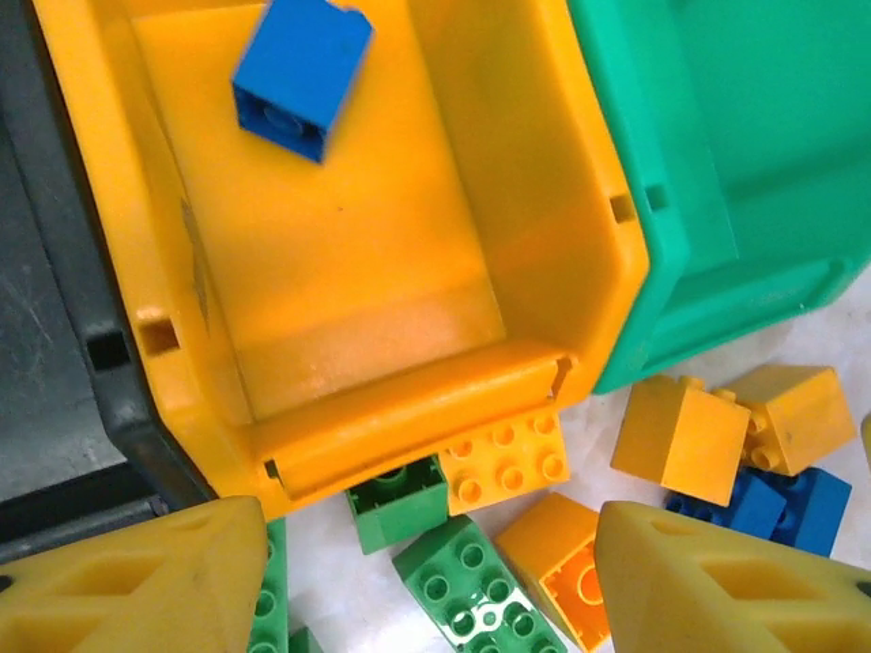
Question: Sliding the blue lego @ (294, 75) straight sideways in the image until it meets the tall yellow block @ (682, 431), which direction would it travel: right or left?
A. left
B. right
Answer: B

Question: Should a centred tool travel towards or away from the right side of the frame to grab the tall yellow block @ (682, 431)?
A. away from
B. towards
Answer: B

Question: Trimming the image from the bottom edge upward, which of the blue lego @ (294, 75) or the tall yellow block @ (682, 431) stays visible longer?
A. the blue lego
B. the tall yellow block
Answer: A

